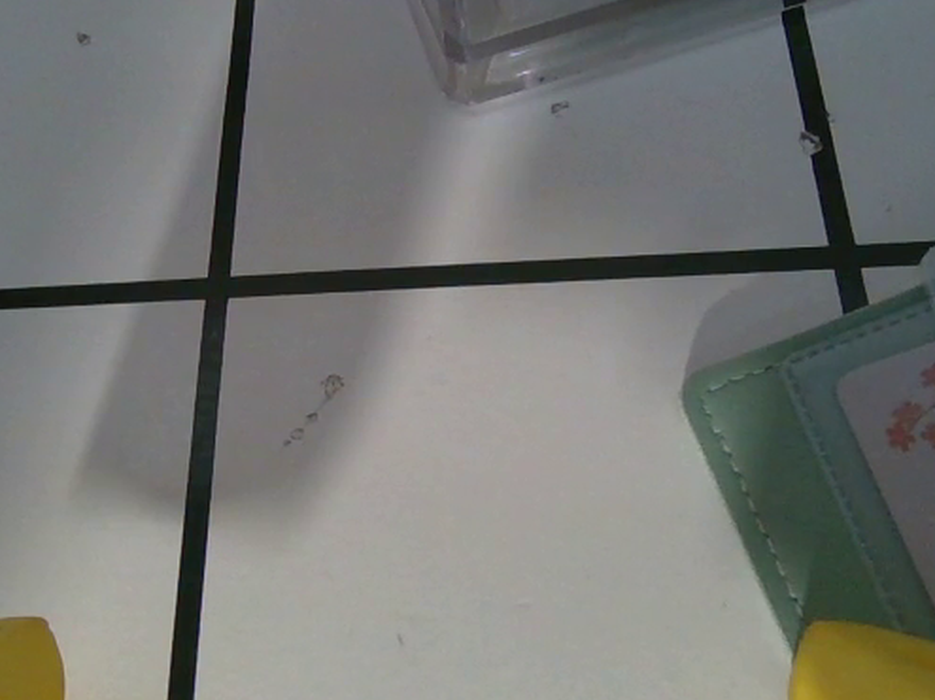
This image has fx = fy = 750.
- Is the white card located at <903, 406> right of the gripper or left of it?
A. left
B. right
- B
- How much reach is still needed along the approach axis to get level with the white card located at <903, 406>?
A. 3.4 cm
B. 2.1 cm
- B
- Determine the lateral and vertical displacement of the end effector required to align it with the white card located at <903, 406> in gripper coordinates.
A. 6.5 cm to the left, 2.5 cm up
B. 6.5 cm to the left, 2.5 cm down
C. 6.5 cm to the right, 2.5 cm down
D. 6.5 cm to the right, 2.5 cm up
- D
